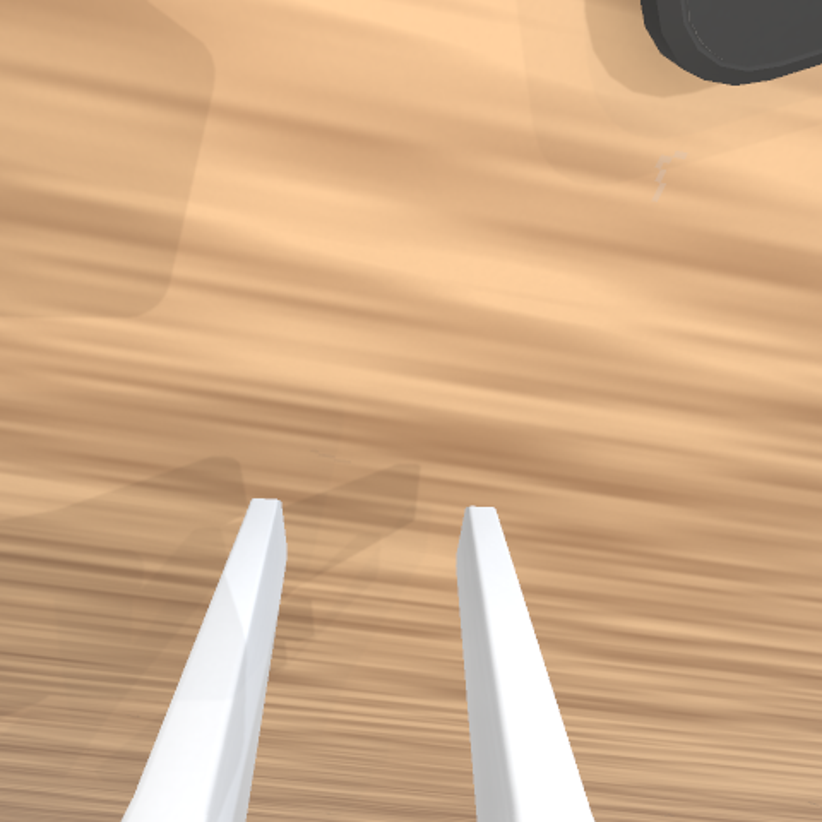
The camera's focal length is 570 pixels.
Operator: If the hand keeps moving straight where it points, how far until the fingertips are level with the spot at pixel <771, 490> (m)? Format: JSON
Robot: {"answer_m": 0.014}
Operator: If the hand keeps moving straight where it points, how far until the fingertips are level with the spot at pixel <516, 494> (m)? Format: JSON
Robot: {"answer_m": 0.014}
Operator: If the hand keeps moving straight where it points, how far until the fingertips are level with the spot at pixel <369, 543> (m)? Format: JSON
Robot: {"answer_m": 0.015}
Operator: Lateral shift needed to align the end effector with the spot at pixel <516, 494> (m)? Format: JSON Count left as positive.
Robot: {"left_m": -0.027}
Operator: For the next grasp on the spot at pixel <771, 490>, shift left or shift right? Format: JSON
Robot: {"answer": "right"}
